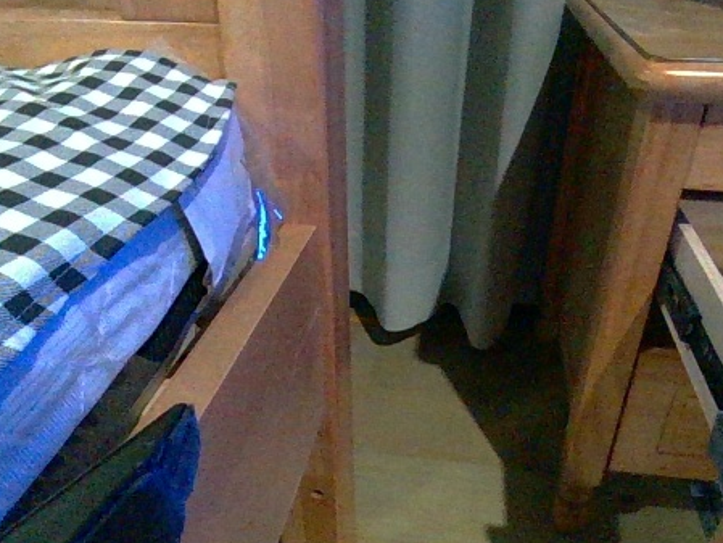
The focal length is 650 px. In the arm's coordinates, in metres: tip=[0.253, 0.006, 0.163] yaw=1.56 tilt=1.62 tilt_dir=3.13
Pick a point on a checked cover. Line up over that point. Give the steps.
Checked cover: at (20, 176)
Spot straight below the gripper: below the picture
Error right in the picture ~ -0.152 m
Error up in the picture ~ 0.159 m
Picture right, in the arm's axes = (cos(yaw), sin(yaw)) = (cos(1.56), sin(1.56)) = (0.011, 1.000)
Picture up, in the arm's axes = (-sin(yaw), cos(yaw)) = (-1.000, 0.011)
Move = error right * picture right + error up * picture up = -0.152 * (0.011, 1.000) + 0.159 * (-1.000, 0.011) = (-0.161, -0.150) m
Target = tip + move = (0.253, 0.006) + (-0.161, -0.150) = (0.092, -0.144) m
Length of the move = sqrt((-0.161)**2 + (-0.150)**2) = 0.220 m
Lined up before the move (within 0.02 m)? 0.220 >= 0.02, so no
